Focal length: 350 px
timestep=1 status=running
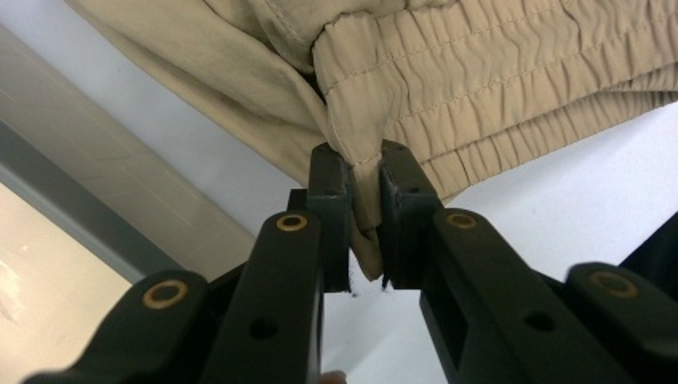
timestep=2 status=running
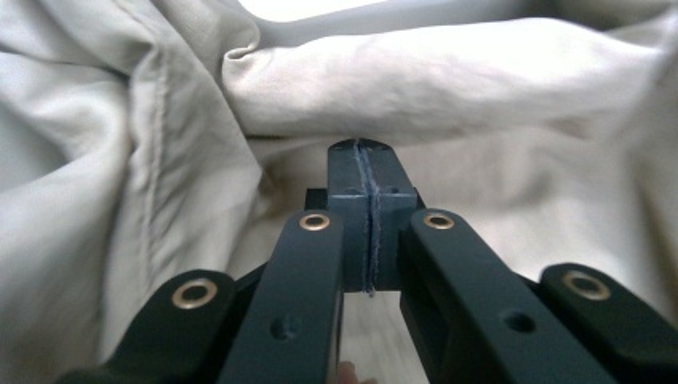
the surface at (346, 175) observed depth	102 mm
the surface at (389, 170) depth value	103 mm
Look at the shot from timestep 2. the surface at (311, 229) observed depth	78 mm
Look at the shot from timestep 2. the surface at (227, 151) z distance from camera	135 mm
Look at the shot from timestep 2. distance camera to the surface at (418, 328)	81 mm
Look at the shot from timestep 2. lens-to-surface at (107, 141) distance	114 mm
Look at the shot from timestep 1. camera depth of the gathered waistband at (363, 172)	103 mm
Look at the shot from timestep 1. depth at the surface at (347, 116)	101 mm
